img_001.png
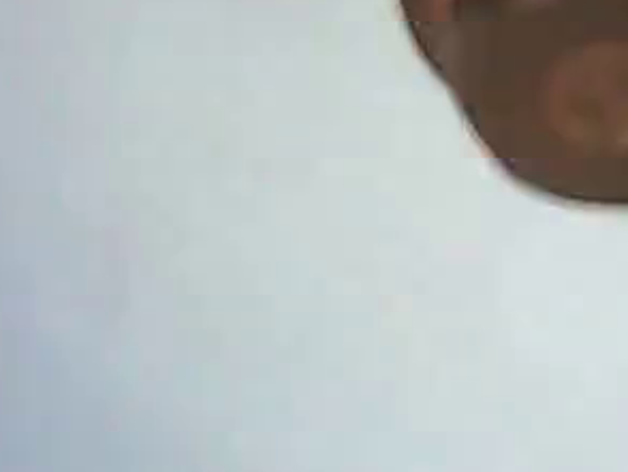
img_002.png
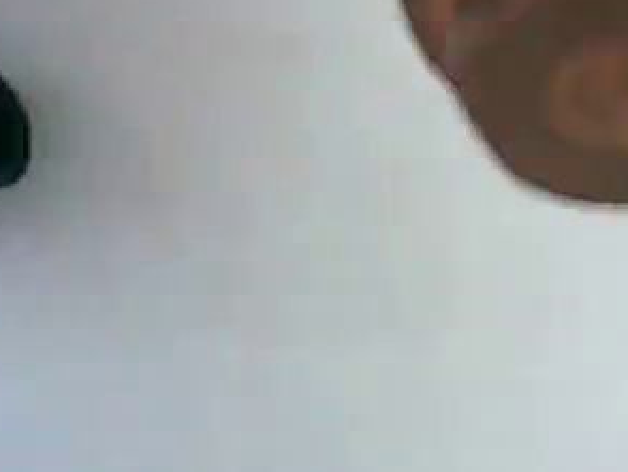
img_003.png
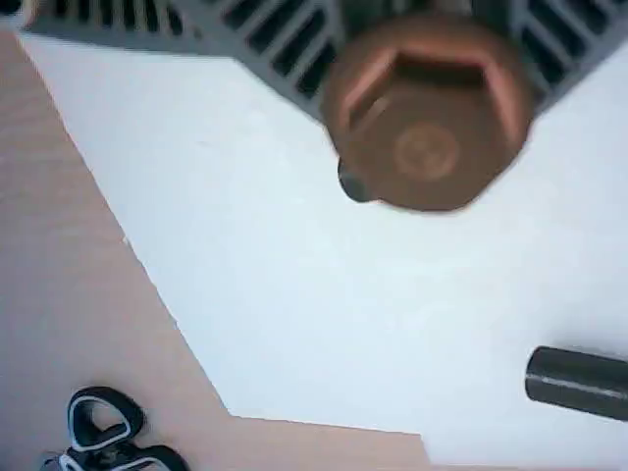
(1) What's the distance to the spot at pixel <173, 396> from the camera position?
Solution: 19.5 cm.
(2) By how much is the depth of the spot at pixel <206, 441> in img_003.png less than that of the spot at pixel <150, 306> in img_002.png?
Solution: 8.1 cm.
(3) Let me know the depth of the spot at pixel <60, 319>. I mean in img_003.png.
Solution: 19.7 cm.
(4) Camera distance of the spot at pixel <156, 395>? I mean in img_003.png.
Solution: 19.5 cm.
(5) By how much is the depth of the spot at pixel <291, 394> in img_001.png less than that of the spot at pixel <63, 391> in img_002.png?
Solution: 7.2 cm.
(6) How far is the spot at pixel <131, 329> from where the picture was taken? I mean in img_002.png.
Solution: 27.5 cm.
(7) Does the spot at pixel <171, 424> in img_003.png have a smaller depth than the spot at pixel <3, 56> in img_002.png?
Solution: Yes.
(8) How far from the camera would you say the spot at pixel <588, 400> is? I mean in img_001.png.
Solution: 19.3 cm.
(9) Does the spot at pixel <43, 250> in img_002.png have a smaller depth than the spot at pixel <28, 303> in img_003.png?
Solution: No.
